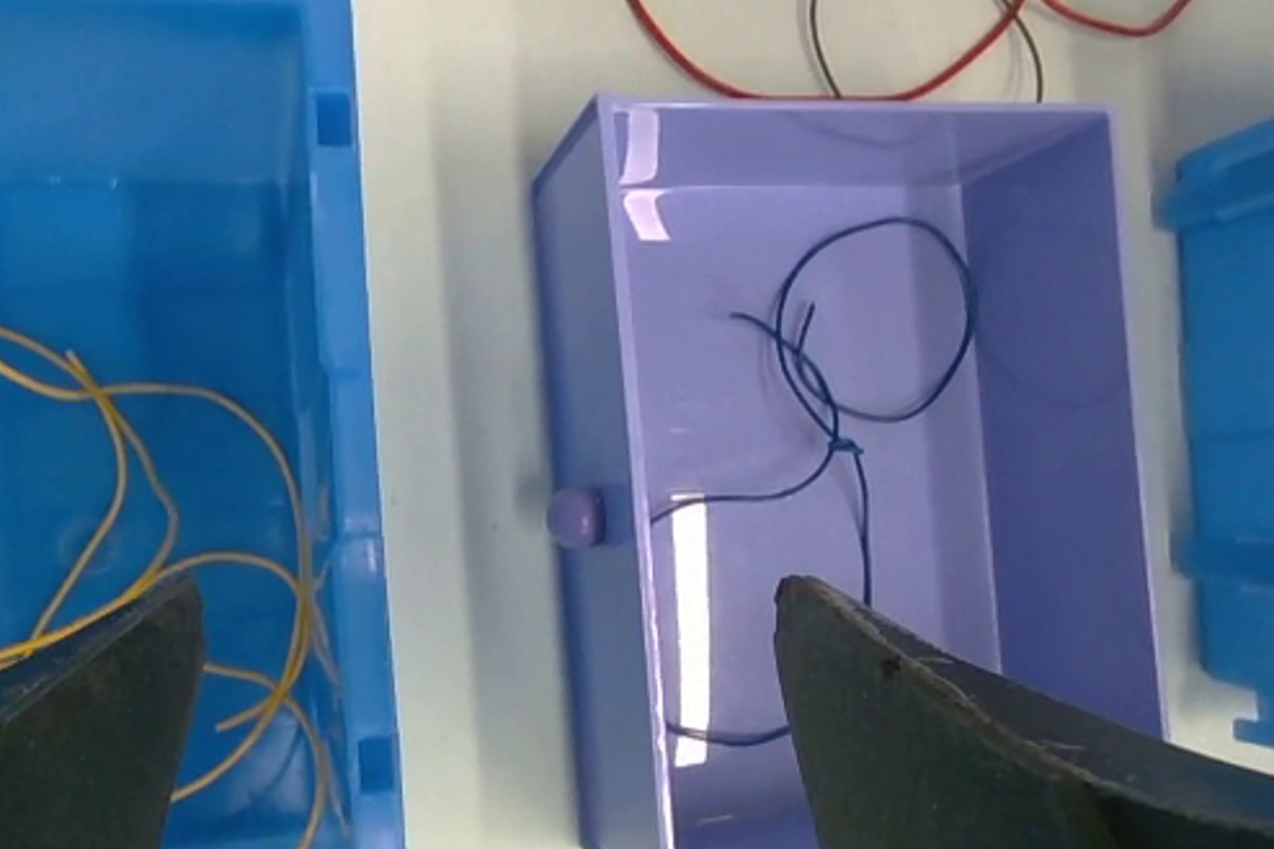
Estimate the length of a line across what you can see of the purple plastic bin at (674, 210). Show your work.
Actual span ≈ 18.1 cm
Opposite edges: (553, 527), (1137, 479)
Span in the image = √((1137 − 553)² + (527 − 479)²) = 586 px
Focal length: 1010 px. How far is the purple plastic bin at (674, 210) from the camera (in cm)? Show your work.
Distance from the camera = focal length × actual span / span in the image = 1010 × 18.1 / 586 = 31.2 cm
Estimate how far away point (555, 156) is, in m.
0.309
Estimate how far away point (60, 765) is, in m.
0.101
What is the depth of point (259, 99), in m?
0.253
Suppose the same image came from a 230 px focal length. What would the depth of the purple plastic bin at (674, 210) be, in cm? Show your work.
Distance from the camera = focal length × actual span / span in the image = 230 × 18.1 / 586 = 7.1 cm
